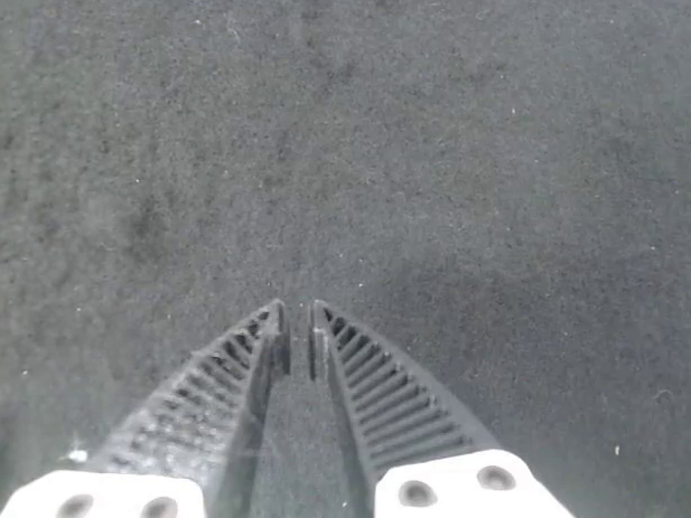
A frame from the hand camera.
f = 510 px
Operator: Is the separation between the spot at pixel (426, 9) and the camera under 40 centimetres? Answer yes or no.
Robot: yes
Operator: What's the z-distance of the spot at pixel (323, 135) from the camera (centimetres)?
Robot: about 18.3 centimetres
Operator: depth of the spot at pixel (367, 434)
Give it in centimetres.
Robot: about 9.1 centimetres
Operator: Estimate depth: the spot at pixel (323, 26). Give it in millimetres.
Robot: about 193 millimetres
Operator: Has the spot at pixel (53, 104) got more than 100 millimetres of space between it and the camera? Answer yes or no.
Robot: yes
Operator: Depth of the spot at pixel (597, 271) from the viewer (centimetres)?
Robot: about 17.0 centimetres
